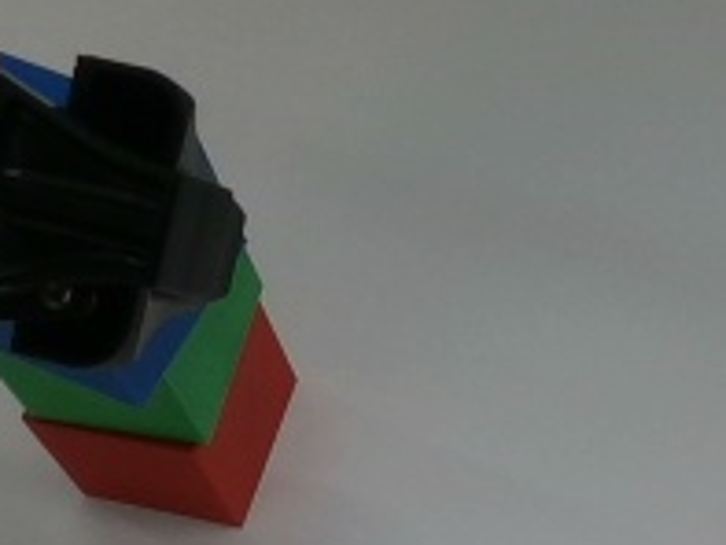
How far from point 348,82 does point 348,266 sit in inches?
2.84

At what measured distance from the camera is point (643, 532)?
0.451 metres

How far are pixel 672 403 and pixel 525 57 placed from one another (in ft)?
0.452

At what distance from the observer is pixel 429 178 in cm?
52.9

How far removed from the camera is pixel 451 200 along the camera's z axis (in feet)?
1.714

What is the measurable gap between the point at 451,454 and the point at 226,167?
130 mm

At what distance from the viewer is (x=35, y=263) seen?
317mm

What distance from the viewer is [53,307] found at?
35.0cm

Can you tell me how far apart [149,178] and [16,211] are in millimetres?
29

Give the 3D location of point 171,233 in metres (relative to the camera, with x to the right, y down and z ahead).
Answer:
(-0.037, -0.007, 0.332)

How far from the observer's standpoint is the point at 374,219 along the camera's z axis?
0.524 metres

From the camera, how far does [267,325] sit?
0.472 m

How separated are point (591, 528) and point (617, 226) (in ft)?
0.331

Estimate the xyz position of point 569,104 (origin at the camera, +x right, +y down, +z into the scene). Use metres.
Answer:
(0.066, -0.054, 0.535)

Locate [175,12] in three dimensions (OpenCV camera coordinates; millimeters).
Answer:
(-63, -88, 582)

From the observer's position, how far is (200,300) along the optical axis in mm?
357

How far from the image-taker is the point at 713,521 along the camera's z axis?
1.473ft

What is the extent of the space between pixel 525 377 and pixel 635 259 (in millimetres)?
52
